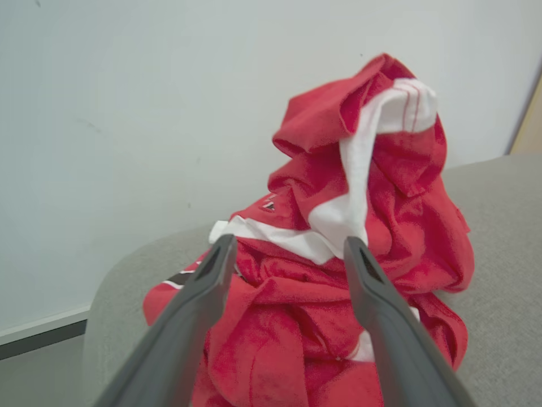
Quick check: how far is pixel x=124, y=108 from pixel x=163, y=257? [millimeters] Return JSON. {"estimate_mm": 286}
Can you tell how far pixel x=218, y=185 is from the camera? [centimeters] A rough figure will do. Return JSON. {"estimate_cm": 58}
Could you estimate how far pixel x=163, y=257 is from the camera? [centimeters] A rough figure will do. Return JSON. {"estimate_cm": 31}
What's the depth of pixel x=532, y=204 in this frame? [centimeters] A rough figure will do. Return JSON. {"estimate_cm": 34}
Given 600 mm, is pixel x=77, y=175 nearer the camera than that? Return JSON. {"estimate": true}
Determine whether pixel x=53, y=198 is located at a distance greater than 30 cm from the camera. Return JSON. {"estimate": true}
